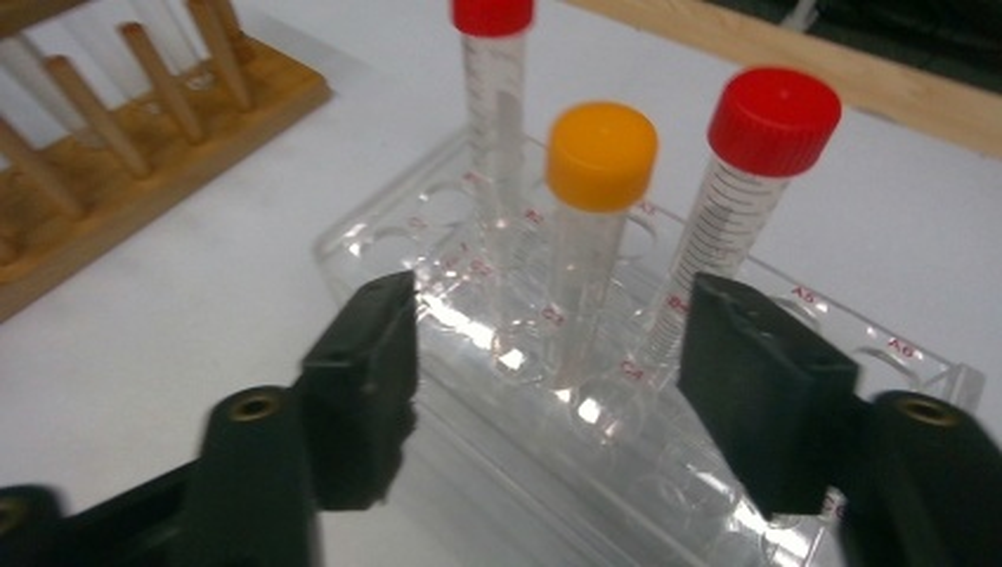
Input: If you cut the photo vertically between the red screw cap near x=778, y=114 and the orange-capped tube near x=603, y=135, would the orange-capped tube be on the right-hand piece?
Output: No.
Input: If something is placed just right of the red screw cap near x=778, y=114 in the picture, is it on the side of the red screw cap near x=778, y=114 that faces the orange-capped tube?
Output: No.
